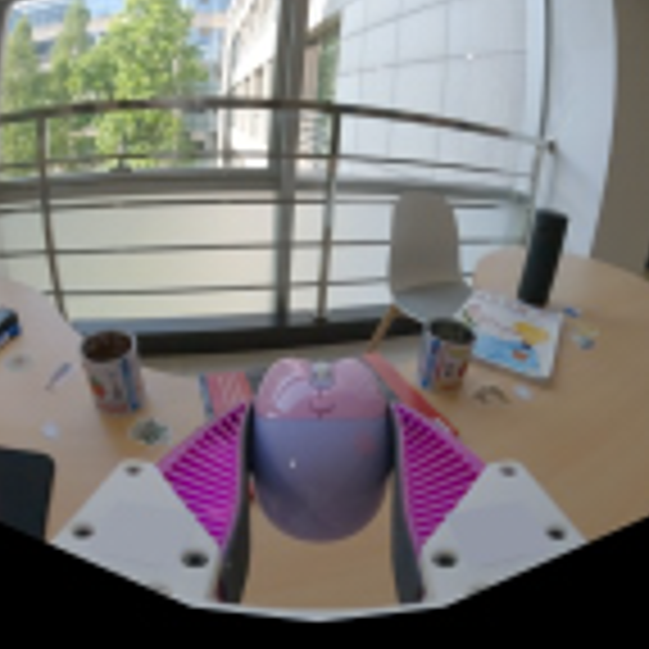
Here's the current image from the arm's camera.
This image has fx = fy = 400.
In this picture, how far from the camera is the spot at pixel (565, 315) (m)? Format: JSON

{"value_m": 0.79}

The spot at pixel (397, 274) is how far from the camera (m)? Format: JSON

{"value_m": 1.50}

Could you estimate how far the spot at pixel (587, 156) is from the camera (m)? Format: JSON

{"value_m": 1.70}

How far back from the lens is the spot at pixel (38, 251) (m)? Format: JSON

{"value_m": 1.43}

